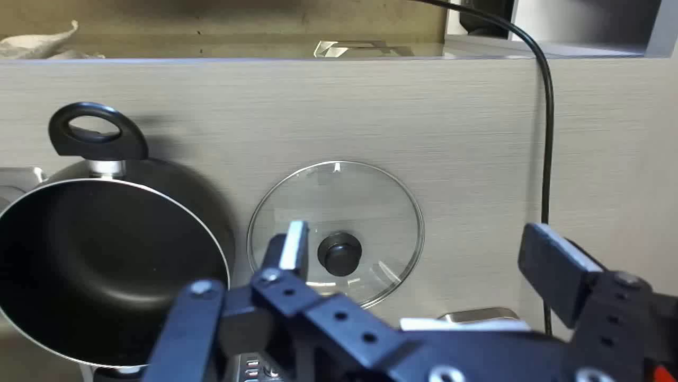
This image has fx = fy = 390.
Input: Tell me how wide the black knob is. No need to be exact.
Output: 6 cm
Input: What's the distance to the black pot from the camera position? No need to be exact.
Output: 51 cm
